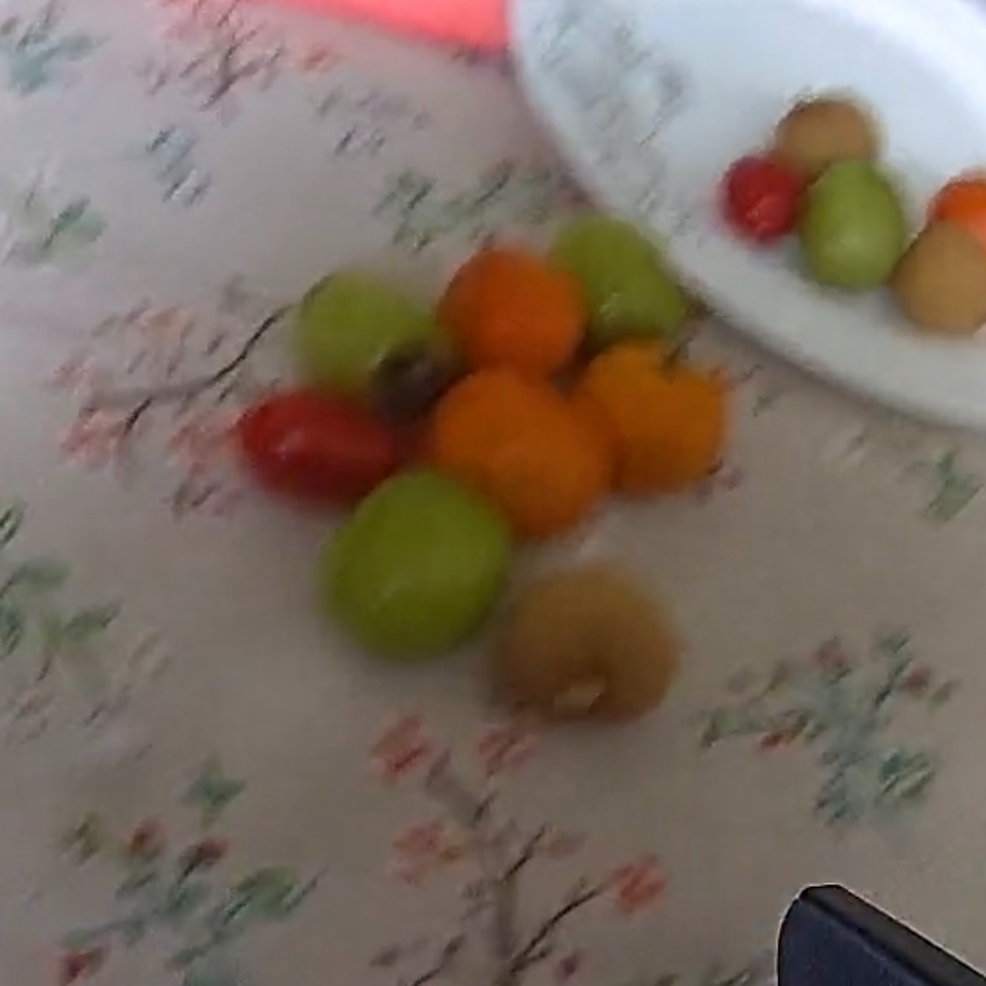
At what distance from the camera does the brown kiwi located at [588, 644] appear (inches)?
9
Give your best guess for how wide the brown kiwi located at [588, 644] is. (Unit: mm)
34
